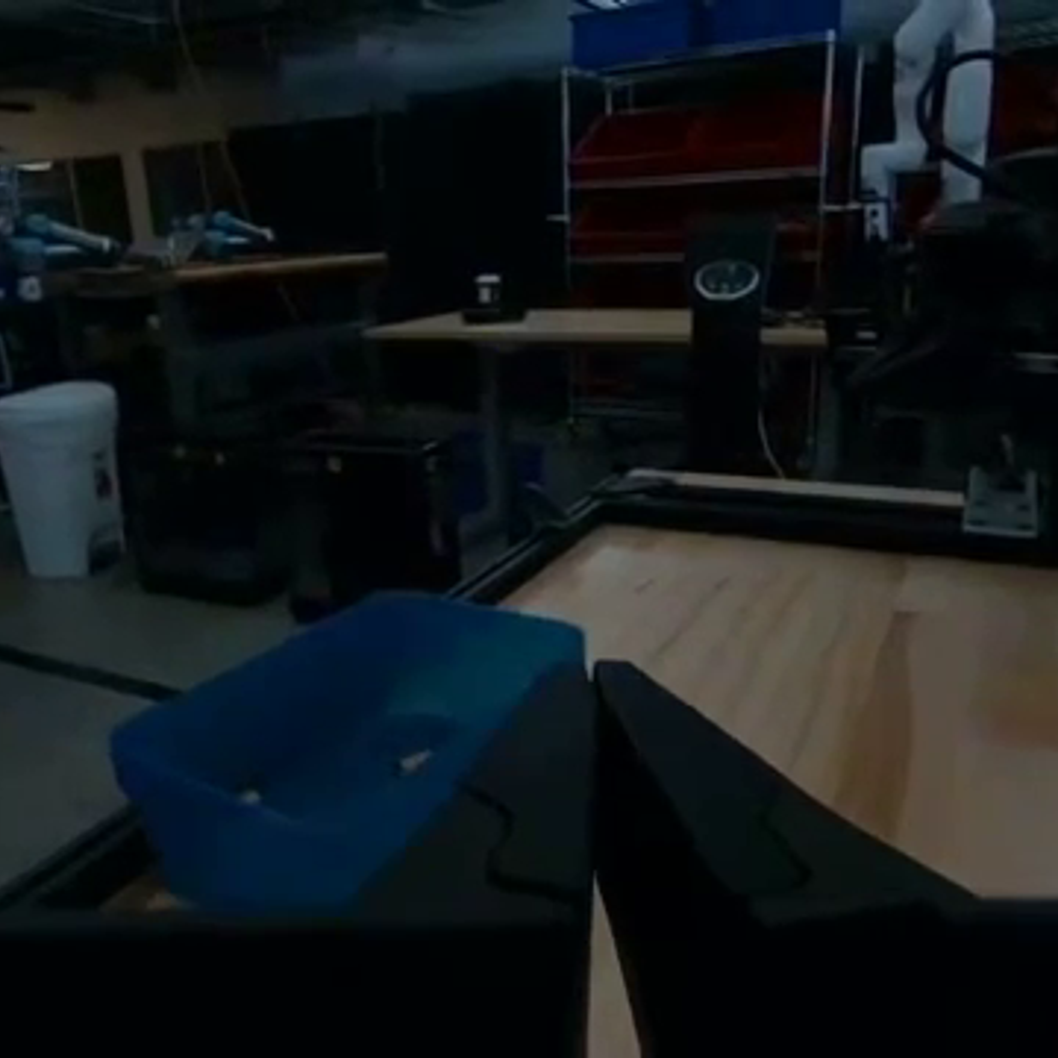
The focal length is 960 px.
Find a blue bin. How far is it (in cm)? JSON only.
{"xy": [295, 765], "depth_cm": 44.8}
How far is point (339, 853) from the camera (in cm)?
32.3
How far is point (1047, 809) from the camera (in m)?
0.396
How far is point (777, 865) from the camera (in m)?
0.061
